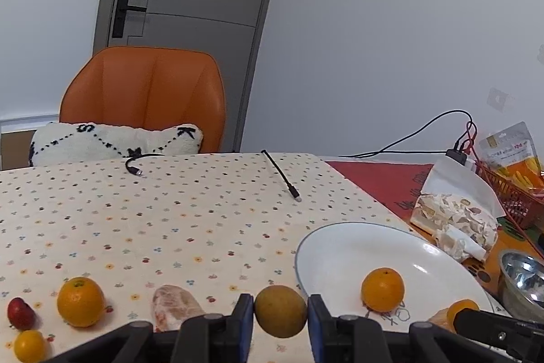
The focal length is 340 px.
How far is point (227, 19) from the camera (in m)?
1.533
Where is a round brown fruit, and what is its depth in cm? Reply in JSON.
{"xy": [280, 309], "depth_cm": 14.6}
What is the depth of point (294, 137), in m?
1.544
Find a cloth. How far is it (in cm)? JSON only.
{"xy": [217, 227], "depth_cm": 38.0}
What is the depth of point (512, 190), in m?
0.639
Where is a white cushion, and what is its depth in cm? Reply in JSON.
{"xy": [58, 143], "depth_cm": 69.1}
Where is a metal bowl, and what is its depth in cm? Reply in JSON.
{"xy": [536, 280], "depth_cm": 37.4}
